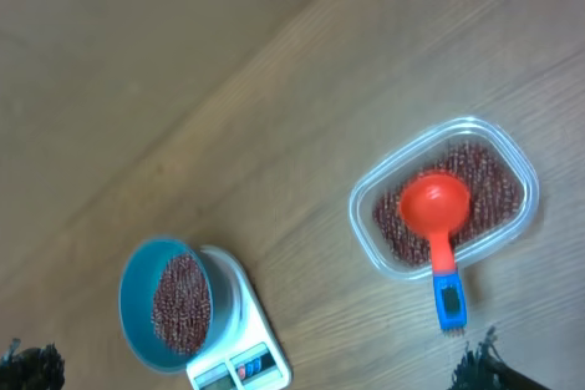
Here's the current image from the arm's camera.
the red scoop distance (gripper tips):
34cm
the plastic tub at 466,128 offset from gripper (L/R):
right 18cm
